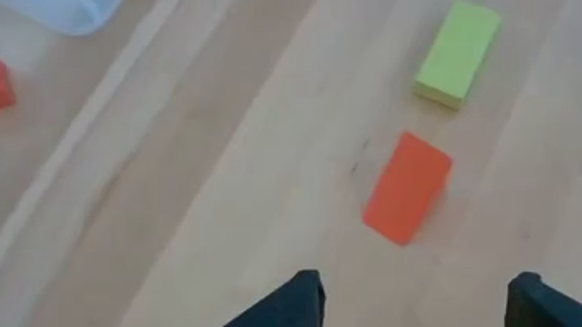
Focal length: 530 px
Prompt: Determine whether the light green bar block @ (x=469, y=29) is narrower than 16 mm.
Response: no

